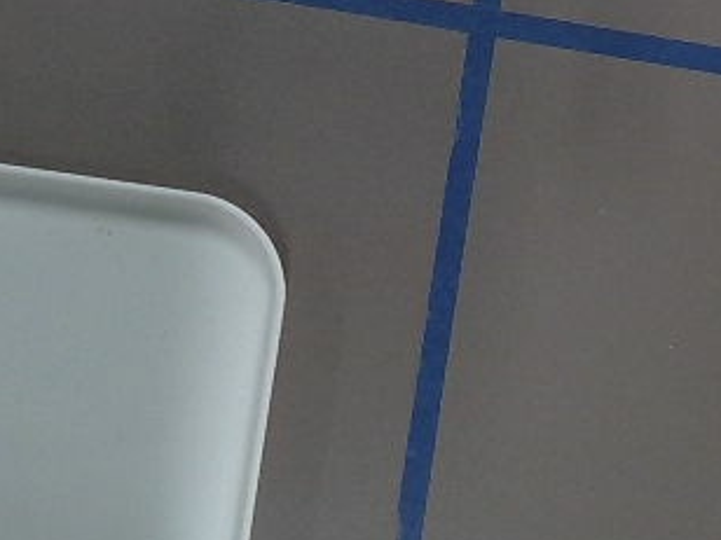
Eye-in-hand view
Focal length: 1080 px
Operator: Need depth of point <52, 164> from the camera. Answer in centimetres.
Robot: 38.4 centimetres.
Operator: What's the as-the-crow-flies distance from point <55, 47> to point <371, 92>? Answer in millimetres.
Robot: 112 millimetres.
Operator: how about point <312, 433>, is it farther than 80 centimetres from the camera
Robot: No.
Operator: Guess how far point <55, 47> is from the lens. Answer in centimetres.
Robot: 38.4 centimetres.
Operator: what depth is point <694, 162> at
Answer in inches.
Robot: 15.4 inches.
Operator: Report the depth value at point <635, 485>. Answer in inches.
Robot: 15.4 inches.
